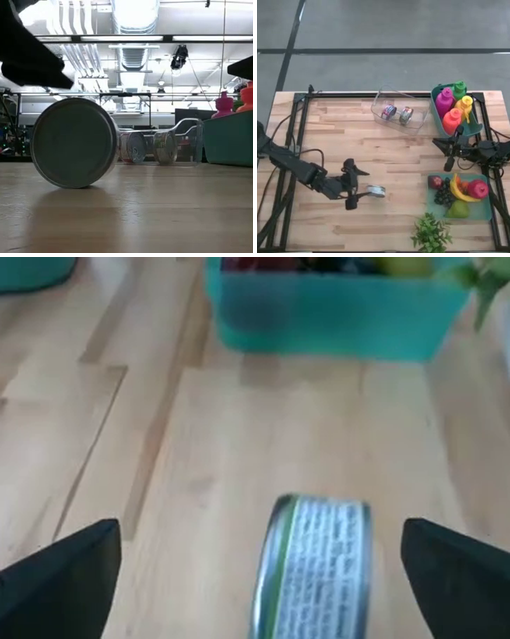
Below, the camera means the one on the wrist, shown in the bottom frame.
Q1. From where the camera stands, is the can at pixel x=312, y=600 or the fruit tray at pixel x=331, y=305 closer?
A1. can

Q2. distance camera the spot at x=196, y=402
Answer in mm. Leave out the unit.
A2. 318

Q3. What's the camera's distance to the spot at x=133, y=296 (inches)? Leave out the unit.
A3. 16.6

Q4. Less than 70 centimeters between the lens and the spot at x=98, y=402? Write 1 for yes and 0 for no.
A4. 1

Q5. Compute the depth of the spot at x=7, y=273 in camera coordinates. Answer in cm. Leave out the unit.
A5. 40.6

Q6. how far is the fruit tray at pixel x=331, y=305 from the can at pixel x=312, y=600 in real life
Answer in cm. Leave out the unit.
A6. 23.8

